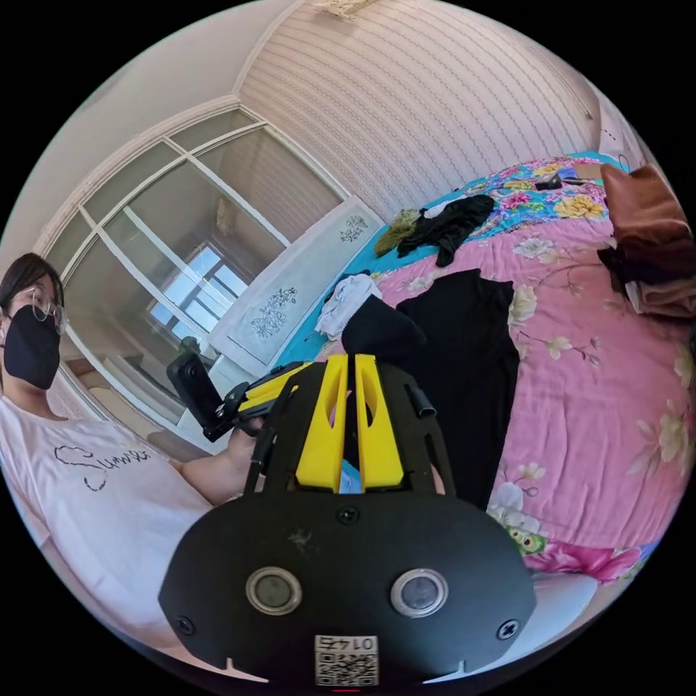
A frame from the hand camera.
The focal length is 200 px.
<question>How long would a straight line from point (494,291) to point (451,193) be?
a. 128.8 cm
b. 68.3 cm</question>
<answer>a. 128.8 cm</answer>
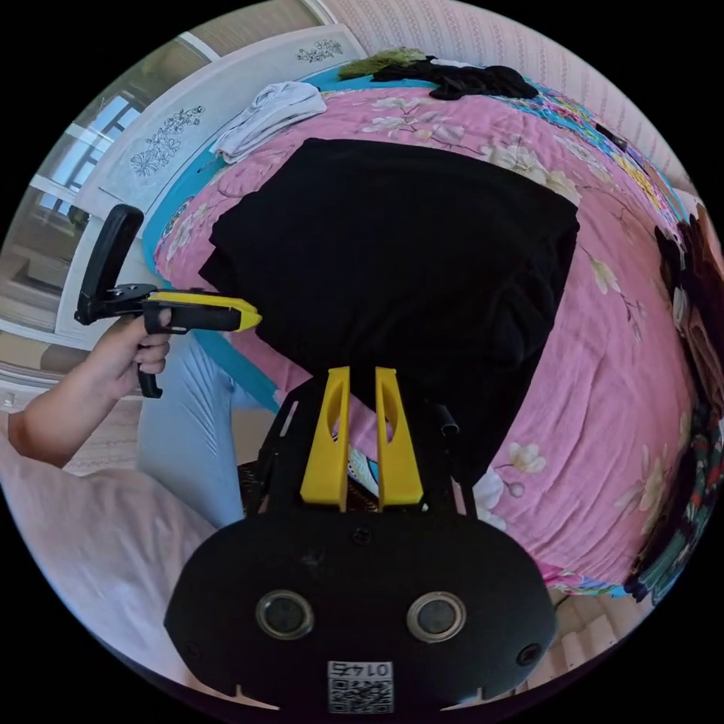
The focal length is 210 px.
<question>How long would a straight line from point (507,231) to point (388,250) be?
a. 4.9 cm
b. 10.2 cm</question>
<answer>b. 10.2 cm</answer>
